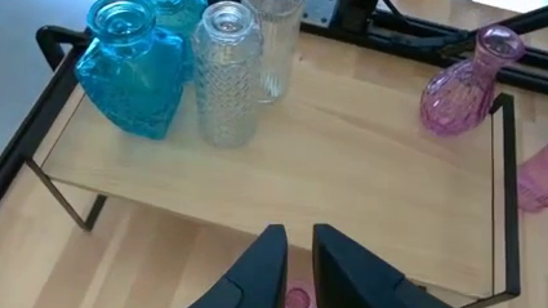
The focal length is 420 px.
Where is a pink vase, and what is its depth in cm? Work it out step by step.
Position in the image: (458, 93)
Edge pixels: (429, 129), (517, 36)
Apparent size = √((517 − 429)² + (129 − 36)²) = 128 px
Actual size ≈ 11.0 cm
Distance from the camera = focal length × actual size ÷ apparent size = 420 × 11.0 ÷ 128 = 36.1 cm
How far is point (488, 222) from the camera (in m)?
0.381
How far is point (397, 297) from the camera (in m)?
0.067
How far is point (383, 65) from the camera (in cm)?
65.6
